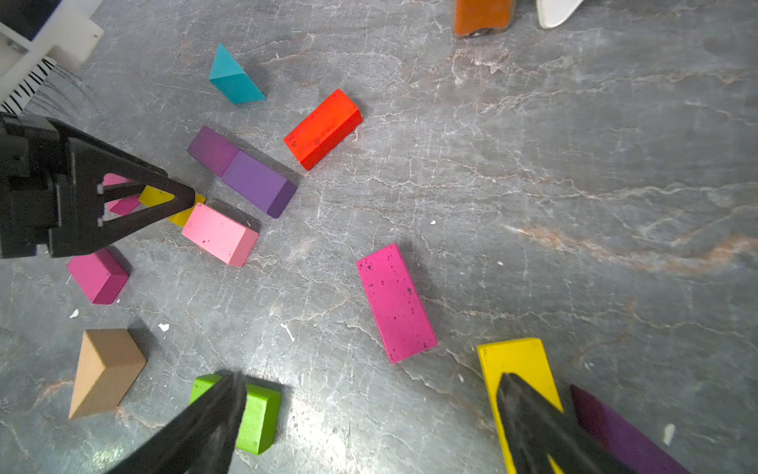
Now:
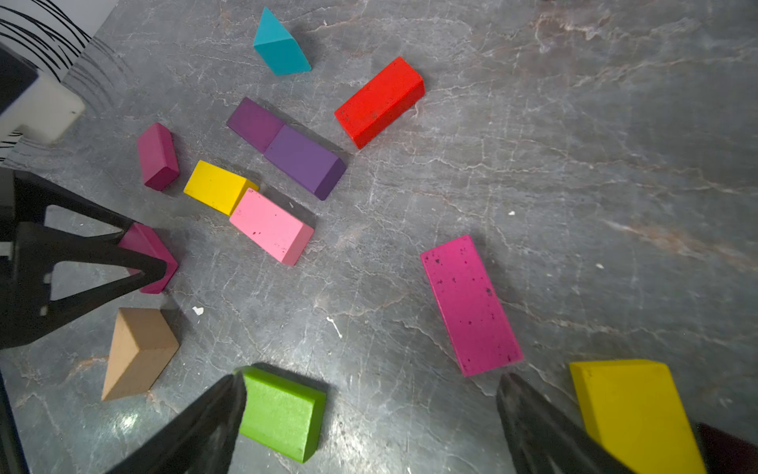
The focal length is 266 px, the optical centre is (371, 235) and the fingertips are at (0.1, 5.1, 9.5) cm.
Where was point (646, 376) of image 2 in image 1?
[526, 350]
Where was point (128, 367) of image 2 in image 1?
[94, 385]
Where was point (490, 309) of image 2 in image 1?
[410, 305]
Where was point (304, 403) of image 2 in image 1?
[258, 401]
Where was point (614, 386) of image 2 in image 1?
[503, 360]
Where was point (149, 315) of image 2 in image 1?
[116, 334]
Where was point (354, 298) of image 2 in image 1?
[304, 304]
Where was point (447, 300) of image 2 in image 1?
[377, 300]
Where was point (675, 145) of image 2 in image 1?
[555, 161]
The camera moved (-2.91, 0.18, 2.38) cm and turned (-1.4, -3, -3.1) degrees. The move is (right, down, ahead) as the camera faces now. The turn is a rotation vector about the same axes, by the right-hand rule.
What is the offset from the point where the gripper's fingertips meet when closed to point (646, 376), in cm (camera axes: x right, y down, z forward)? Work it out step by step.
Same point in image 1: (526, 350)
Lens distortion: small
Without the rotation = (526, 350) rotated by (1.4, 3, 3.1) degrees = (537, 355)
Disparity in x = 537 - 646 = -109 px
Pixels from centre = 537 - 371 = 166 px
Depth = (focal length · move right - pixels from centre · move ahead) / disparity = (266 · (-2.91) - 166 · 2.38) / (-109) = (-774.06 - 395.08) / (-109) = -1169.14 / (-109) = 10.7 cm
Right of the camera ≈ 11.2 cm
Down from the camera ≈ 5.3 cm
From the fingertips = (right, down, depth) - fingertips = (11.2, 5.3, 10.7) - (0.1, 5.1, 9.5) = (11.1, 0.2, 1.2) cm
Between the fingers? no
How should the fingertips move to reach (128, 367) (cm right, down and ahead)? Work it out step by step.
Same point in image 1: (94, 385)
Lens distortion: small, but non-square pixels can throw off triangulation
Depth ≈ 17.5 cm
Right of the camera ≈ -16.0 cm
Down from the camera ≈ 8.1 cm
From the fingertips = (right, down, depth) - fingertips = (-16.0, 8.1, 17.5) - (0.1, 5.1, 9.5) = (-16.1, 3.0, 8.0) cm
Between the fingers? no
